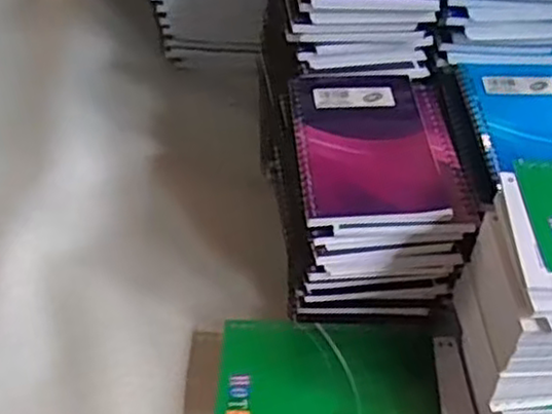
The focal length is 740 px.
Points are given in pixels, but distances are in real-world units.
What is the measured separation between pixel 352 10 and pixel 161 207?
0.195 m

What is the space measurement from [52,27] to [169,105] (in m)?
0.153

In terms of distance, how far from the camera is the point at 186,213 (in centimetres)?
54.7

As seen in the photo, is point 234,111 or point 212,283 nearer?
point 212,283

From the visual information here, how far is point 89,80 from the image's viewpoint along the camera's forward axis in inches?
26.00

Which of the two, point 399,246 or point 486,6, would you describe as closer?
point 399,246

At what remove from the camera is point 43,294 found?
493 millimetres

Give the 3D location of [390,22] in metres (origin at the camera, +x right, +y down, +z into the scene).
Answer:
(0.074, -0.118, 0.483)

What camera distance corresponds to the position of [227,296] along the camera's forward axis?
0.501m

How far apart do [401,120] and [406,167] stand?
50 mm

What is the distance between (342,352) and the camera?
0.445 meters

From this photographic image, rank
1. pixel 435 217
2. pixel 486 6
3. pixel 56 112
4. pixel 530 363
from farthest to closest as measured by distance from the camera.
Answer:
pixel 56 112 > pixel 486 6 > pixel 435 217 > pixel 530 363

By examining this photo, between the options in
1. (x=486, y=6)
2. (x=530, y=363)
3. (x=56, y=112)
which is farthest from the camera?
(x=56, y=112)

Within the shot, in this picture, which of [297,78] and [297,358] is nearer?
[297,358]

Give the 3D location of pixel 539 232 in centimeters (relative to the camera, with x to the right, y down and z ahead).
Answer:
(13.1, 1.3, 36.1)

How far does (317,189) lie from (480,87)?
0.153m

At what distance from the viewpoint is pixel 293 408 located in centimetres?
42.0

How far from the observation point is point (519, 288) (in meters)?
0.342

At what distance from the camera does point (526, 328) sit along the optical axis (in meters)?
0.332

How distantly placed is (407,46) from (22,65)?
35.1 cm

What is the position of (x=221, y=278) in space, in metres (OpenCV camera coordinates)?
(-0.037, 0.049, 0.510)

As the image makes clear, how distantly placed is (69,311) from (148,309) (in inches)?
1.94

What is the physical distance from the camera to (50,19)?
2.357 feet
